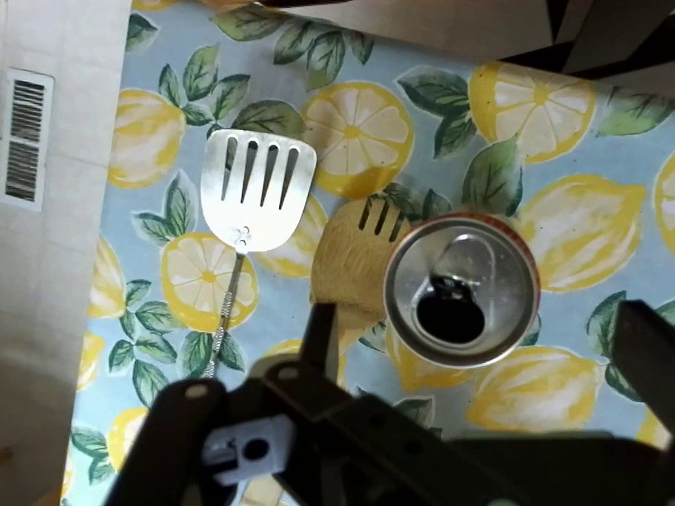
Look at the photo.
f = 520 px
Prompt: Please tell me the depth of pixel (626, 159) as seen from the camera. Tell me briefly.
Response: From the lens, pixel (626, 159) is about 11.4 inches away.

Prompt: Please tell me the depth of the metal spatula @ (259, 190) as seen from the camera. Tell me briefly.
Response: From the lens, the metal spatula @ (259, 190) is about 13.6 inches away.

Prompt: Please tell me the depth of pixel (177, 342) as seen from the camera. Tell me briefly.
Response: From the lens, pixel (177, 342) is about 16.0 inches away.

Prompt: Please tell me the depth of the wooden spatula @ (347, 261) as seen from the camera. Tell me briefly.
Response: From the lens, the wooden spatula @ (347, 261) is about 13.5 inches away.

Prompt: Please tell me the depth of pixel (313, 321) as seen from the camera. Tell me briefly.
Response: From the lens, pixel (313, 321) is about 5.5 inches away.

